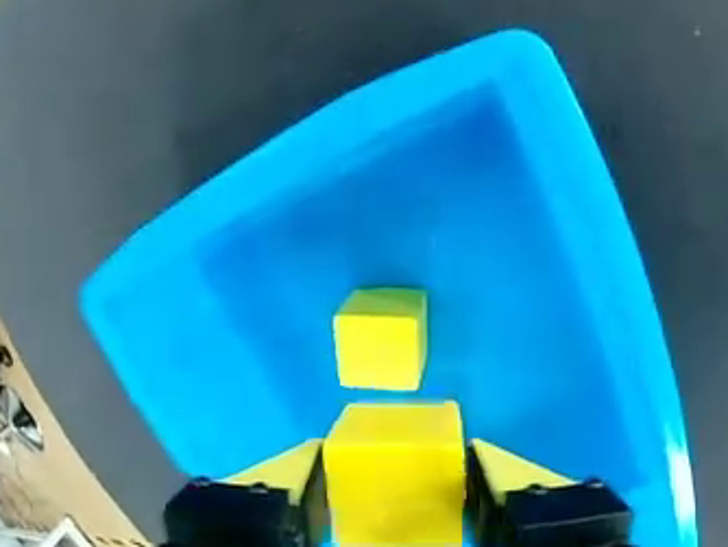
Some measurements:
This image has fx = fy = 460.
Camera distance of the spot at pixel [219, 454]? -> 169 mm.
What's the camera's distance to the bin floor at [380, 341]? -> 154 mm.
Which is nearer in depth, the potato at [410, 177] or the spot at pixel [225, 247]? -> I can't answer that: there isn't a potato in the photo.
